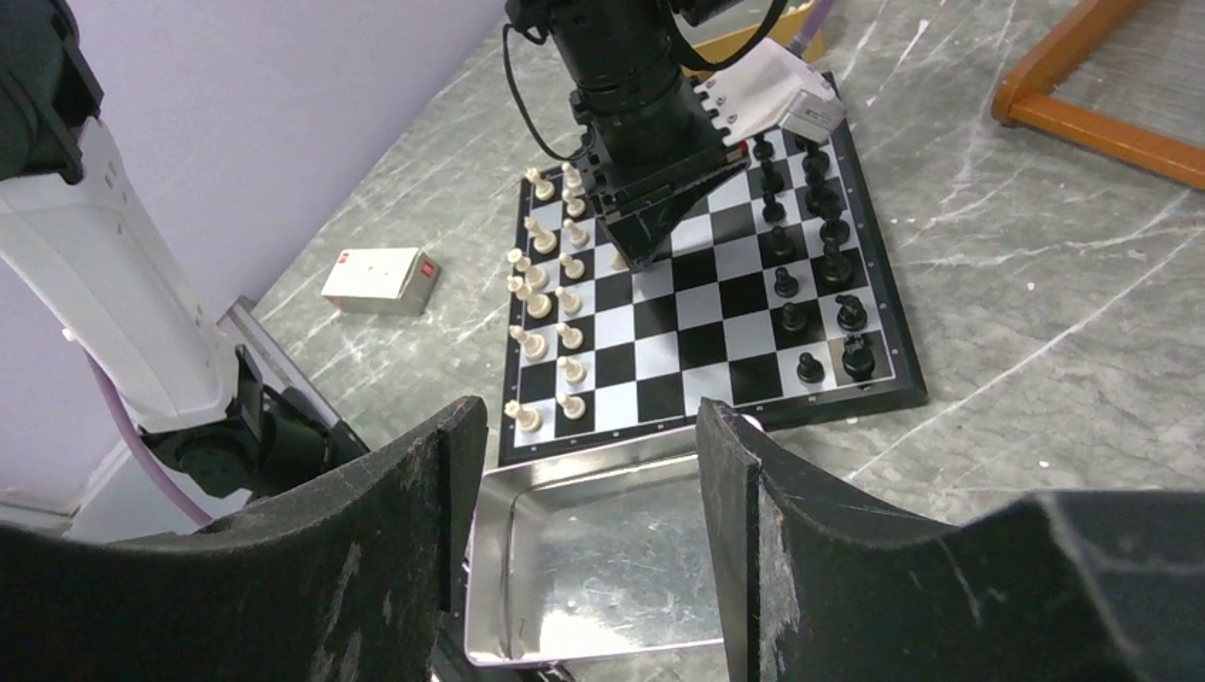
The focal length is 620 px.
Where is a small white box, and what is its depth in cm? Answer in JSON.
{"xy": [382, 277], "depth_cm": 57.0}
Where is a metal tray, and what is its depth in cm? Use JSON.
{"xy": [591, 583], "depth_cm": 38.5}
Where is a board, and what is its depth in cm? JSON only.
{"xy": [679, 323], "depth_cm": 43.2}
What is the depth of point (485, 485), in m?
0.41
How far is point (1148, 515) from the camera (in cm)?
3.3
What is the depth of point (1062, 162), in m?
0.39
